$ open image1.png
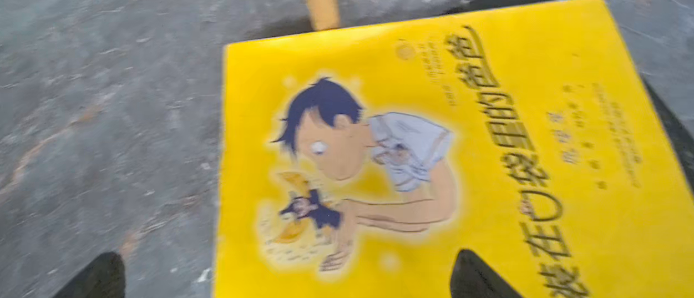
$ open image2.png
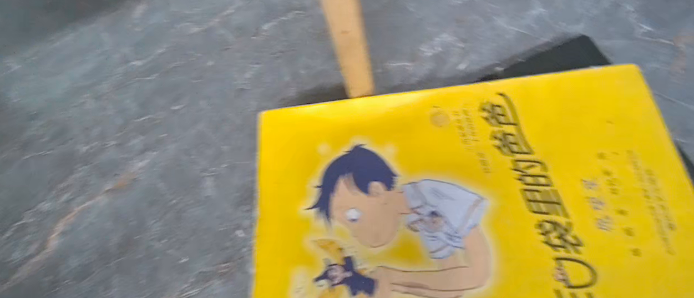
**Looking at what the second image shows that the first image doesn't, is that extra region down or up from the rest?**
Up

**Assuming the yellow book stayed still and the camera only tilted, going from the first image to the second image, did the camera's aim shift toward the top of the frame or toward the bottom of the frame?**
Toward the top of the frame

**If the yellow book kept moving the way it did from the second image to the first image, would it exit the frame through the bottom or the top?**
The top

